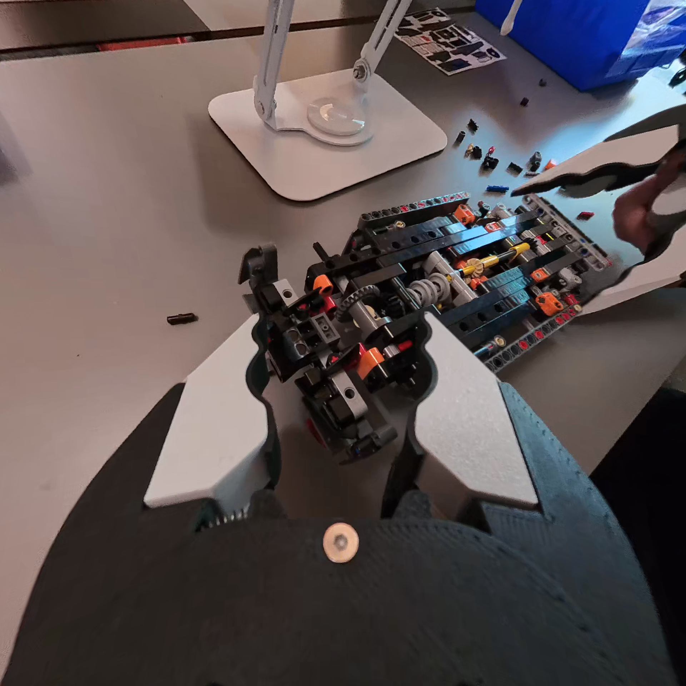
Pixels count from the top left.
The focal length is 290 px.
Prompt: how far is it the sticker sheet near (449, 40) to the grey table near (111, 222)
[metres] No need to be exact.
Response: The sticker sheet near (449, 40) and the grey table near (111, 222) sit about 0.56 metres from each other.

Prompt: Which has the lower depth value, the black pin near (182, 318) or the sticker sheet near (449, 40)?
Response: Comparing how far the black pin near (182, 318) and the sticker sheet near (449, 40) are from the camera, the nearer is the black pin.

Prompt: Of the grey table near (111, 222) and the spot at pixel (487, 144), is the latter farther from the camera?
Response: Yes

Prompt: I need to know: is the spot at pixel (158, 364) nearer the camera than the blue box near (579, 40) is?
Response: Yes

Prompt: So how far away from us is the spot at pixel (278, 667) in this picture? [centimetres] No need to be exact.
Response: From where the picture was taken, the spot at pixel (278, 667) is about 4 centimetres away.

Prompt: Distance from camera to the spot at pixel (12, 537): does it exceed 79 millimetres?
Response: Yes

